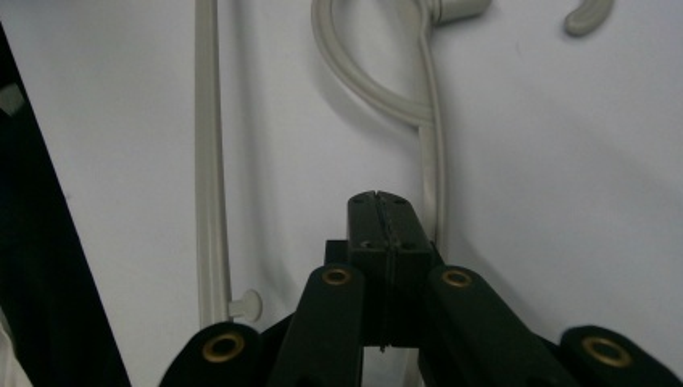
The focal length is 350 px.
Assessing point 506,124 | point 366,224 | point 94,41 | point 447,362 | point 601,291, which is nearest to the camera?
point 447,362

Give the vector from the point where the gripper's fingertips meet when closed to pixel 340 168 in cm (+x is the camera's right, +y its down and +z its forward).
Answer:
(-0.9, -1.7, 3.7)

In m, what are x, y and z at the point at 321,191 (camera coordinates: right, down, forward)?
(-0.008, -0.001, 0.147)

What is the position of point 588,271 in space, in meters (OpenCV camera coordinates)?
(0.085, 0.027, 0.119)

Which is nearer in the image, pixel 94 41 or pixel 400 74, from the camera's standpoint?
pixel 400 74

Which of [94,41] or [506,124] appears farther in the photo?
[94,41]

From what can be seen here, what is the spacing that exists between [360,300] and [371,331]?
0.020m

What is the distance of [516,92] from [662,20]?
6.9cm

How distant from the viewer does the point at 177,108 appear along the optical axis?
6.94 inches

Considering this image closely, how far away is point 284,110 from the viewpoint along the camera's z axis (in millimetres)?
165

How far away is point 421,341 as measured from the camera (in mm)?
76

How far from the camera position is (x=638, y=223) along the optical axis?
0.399ft

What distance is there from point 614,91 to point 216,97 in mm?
174

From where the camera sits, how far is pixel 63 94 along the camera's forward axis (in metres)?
0.195

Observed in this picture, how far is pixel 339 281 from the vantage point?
0.229 feet

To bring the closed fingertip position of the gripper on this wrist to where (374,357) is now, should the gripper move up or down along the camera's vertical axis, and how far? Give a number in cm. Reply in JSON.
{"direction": "down", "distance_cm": 3.9}

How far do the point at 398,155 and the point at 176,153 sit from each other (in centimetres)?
10.5

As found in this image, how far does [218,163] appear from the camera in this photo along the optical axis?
155mm

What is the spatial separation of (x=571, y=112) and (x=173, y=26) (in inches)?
8.15

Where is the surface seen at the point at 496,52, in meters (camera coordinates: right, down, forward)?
(0.070, -0.063, 0.156)

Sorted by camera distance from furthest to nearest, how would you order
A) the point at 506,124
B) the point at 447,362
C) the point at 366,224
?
the point at 506,124, the point at 366,224, the point at 447,362

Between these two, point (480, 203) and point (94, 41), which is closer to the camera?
point (480, 203)

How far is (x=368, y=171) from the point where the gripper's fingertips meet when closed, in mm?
37

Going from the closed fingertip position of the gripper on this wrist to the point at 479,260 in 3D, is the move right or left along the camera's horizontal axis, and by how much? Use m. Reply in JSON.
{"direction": "right", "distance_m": 0.041}

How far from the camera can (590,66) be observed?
0.145m

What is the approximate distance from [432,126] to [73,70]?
0.673 feet

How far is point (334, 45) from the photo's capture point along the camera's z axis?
16.7cm
